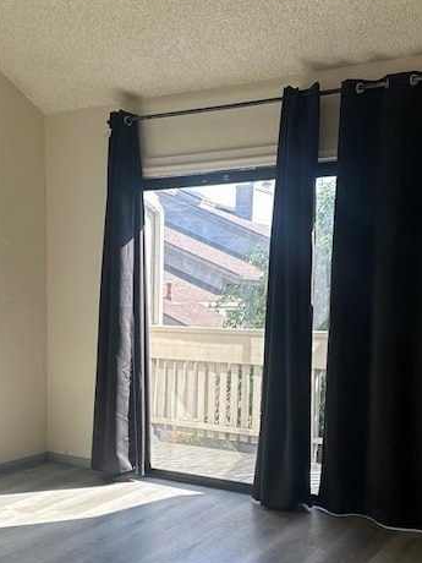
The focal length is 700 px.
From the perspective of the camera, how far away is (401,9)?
11.7 ft

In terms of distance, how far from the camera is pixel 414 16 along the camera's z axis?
3.60 m

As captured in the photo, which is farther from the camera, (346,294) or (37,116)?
(37,116)

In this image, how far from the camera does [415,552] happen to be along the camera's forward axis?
10.6 feet

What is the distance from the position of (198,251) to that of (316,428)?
143 centimetres

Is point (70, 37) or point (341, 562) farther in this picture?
point (70, 37)

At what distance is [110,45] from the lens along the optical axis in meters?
4.24

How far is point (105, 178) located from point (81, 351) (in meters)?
1.20

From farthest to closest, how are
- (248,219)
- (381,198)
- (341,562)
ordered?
(248,219) > (381,198) > (341,562)

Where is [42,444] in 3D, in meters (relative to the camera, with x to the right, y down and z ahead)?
(-1.23, 1.19, 4.95)

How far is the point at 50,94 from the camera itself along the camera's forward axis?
482 centimetres

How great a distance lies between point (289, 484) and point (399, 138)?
6.28 ft

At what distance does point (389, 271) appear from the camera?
12.1 ft

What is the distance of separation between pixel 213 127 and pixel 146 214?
711mm

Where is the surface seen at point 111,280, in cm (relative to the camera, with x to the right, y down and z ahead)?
(-64, 0, 452)

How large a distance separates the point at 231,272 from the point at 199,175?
64cm

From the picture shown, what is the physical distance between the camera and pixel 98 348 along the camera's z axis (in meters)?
4.54

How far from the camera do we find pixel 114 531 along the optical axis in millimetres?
3442

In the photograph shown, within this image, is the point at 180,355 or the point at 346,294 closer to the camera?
the point at 346,294

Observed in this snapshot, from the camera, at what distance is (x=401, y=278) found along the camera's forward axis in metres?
3.68

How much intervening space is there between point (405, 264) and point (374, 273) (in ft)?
0.51

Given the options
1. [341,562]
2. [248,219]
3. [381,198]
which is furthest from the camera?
[248,219]

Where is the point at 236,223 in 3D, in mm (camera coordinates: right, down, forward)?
(160, -361, 4554)
